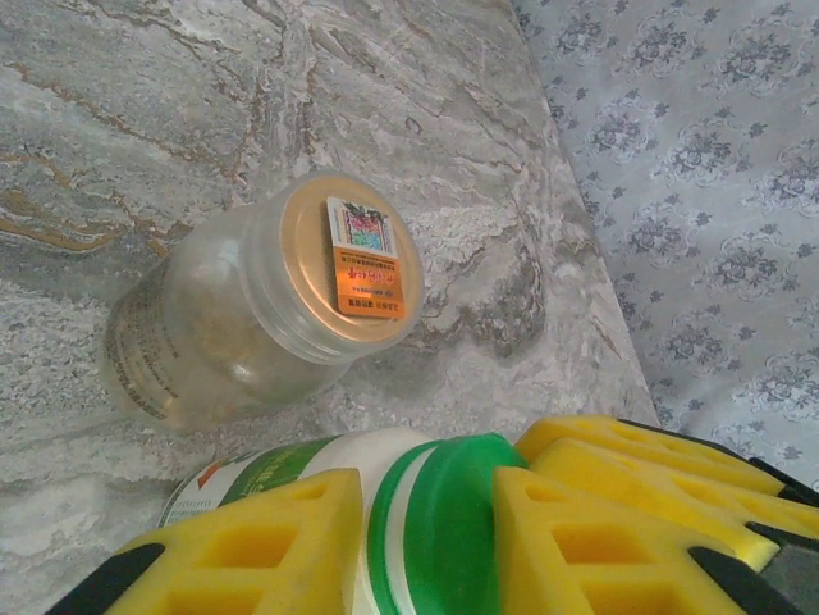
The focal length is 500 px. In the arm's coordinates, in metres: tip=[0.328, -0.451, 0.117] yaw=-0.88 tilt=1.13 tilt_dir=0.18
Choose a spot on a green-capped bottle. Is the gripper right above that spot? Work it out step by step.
Green-capped bottle: pixel (435, 525)
Where the gripper would land: (422, 497)
Gap right in the image ≈ -0.003 m
Gap up in the image ≈ -0.005 m
Image right, in the arm's axes = (cos(yaw), sin(yaw)) = (cos(-0.88), sin(-0.88)) = (0.637, -0.771)
Image up, in the arm's axes = (-sin(yaw), cos(yaw)) = (0.771, 0.637)
Move = gap right · image right + gap up · image up = -0.003 · (0.637, -0.771) + (-0.005) · (0.771, 0.637) = (-0.006, -0.001) m
New position = tip + move = (0.328, -0.451) + (-0.006, -0.001) = (0.322, -0.452) m
Distance to move = √((-0.006)² + (-0.001)²) = 0.006 m
Lined up (within 0.02 m)? 0.006 < 0.02, so yes
